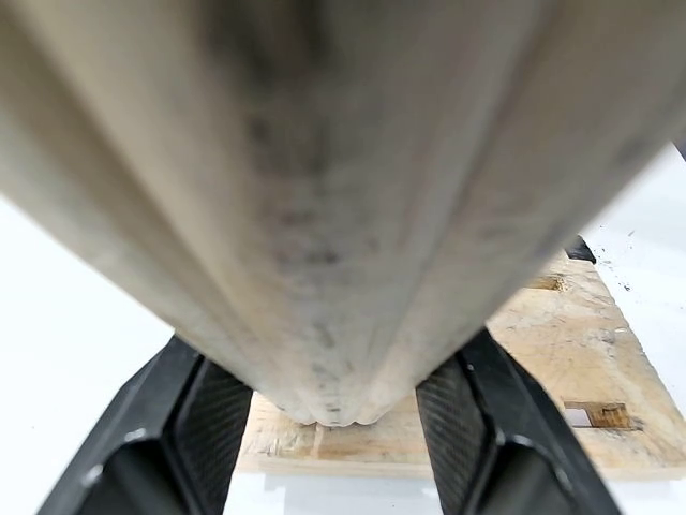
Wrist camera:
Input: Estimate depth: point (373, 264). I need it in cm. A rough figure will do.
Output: 4 centimeters
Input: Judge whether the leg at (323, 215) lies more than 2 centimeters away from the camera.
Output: Yes
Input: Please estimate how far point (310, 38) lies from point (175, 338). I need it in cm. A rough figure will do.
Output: 6 centimeters
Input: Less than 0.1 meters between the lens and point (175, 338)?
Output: Yes
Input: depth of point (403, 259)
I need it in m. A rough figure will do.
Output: 0.04 meters
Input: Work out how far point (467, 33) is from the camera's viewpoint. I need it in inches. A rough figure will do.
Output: 1 inch
